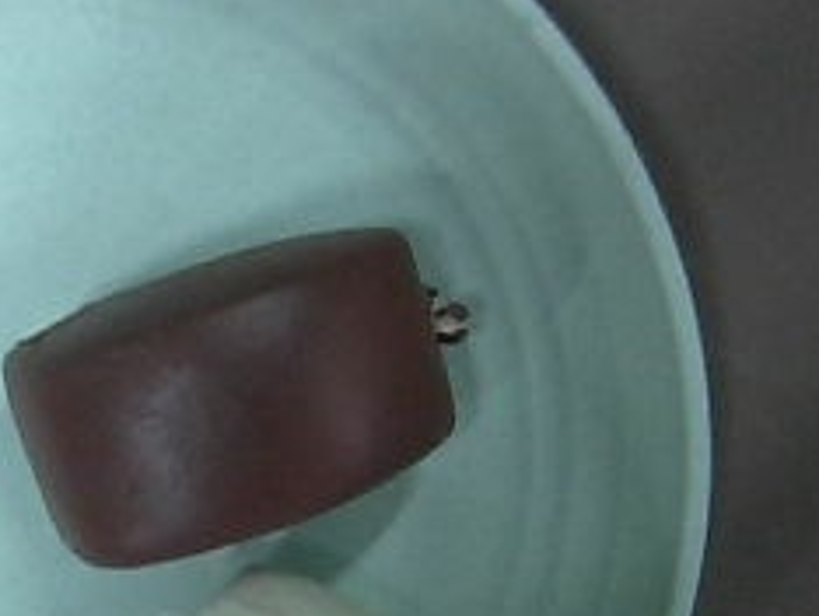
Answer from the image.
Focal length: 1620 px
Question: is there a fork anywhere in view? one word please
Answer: no

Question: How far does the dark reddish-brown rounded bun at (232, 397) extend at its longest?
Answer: It comes to about 67 millimetres.

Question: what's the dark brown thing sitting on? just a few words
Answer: a pale green round dish

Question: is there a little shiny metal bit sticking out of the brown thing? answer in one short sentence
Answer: yes, a small shiny metal piece pokes out of its right end.

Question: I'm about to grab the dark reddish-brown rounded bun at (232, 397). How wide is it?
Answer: Maybe 39 millimetres.

